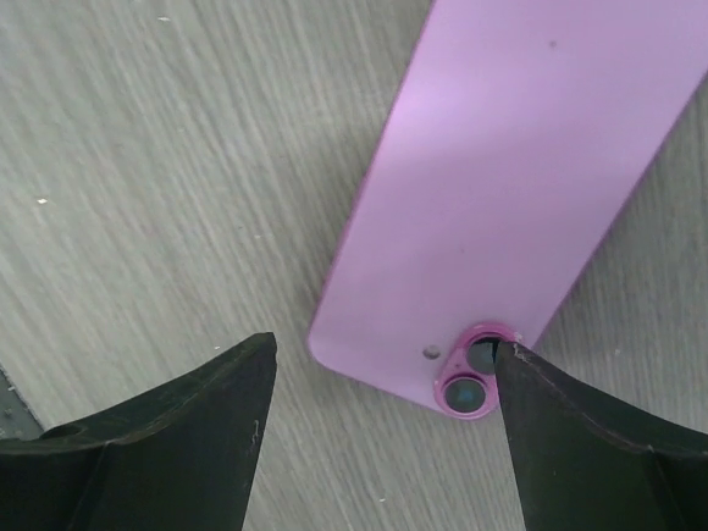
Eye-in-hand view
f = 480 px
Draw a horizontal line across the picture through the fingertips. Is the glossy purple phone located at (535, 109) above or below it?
Above
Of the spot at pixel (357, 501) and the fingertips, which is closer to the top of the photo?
The fingertips
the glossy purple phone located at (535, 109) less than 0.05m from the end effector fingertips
Nope
